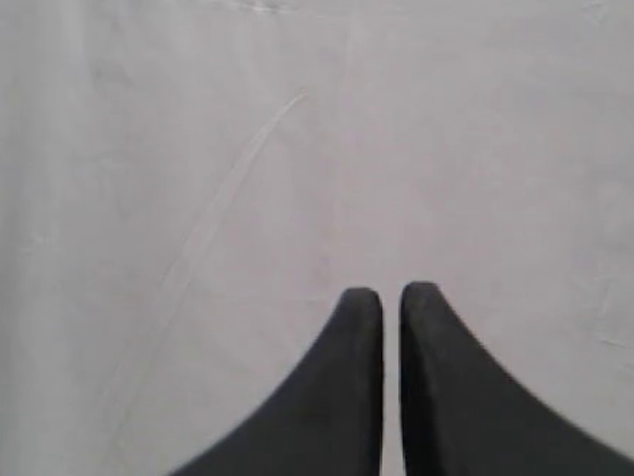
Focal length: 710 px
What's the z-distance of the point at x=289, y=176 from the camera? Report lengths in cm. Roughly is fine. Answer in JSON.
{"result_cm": 77}

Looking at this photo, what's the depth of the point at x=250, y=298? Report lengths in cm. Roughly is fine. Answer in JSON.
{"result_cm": 76}

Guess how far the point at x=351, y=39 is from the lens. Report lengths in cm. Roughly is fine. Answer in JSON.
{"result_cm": 78}

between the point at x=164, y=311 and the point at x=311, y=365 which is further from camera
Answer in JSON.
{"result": "point at x=164, y=311"}

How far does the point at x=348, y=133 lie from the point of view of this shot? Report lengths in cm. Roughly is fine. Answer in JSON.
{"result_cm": 77}

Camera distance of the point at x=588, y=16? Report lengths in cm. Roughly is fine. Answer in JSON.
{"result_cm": 75}

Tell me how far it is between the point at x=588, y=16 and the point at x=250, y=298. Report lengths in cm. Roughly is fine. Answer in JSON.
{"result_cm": 48}

